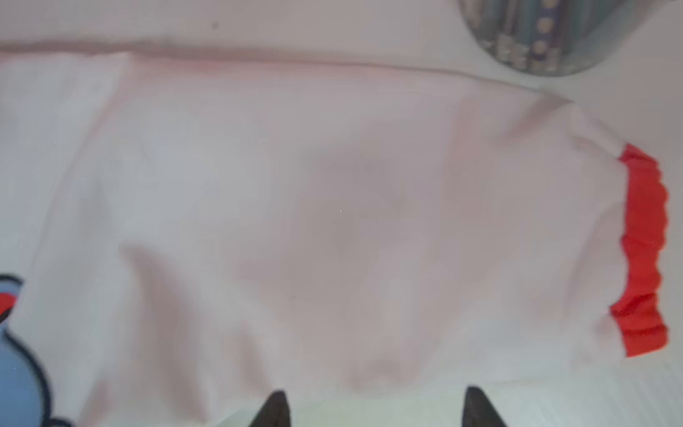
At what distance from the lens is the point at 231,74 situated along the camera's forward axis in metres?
0.214

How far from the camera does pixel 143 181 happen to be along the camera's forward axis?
0.215 meters

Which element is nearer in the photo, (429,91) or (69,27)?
(429,91)

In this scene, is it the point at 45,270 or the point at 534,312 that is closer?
the point at 534,312

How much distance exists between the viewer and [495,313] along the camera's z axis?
17.3 centimetres

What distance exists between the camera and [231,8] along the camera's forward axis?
0.221 metres

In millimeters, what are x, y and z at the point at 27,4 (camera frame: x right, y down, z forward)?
(-170, -107, 240)

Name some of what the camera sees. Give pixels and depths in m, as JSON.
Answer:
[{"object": "white sleeve", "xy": [318, 215], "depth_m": 0.202}]

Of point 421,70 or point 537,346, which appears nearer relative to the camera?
point 537,346

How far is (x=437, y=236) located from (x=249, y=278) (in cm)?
8.8

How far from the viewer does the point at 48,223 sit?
0.213m

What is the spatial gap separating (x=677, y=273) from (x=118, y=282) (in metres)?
0.252

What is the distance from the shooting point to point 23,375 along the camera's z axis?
0.653ft

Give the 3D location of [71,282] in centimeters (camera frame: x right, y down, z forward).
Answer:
(-11.9, 2.7, 20.6)

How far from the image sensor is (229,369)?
0.196 metres

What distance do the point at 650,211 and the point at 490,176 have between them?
66 millimetres

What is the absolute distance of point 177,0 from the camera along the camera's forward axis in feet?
0.743

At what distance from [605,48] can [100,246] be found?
244mm
